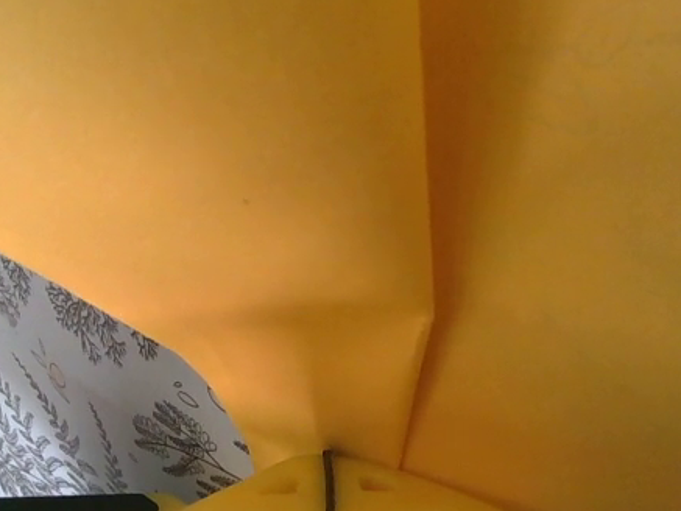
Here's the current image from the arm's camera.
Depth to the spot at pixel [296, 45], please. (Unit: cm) 6.6 centimeters
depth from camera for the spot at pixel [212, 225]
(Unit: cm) 7.9 centimeters
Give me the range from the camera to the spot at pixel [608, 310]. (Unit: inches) 2.3 inches
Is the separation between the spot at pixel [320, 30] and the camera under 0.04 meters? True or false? False
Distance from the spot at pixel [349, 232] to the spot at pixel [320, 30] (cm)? 2.3 centimeters
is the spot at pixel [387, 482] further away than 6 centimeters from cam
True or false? True
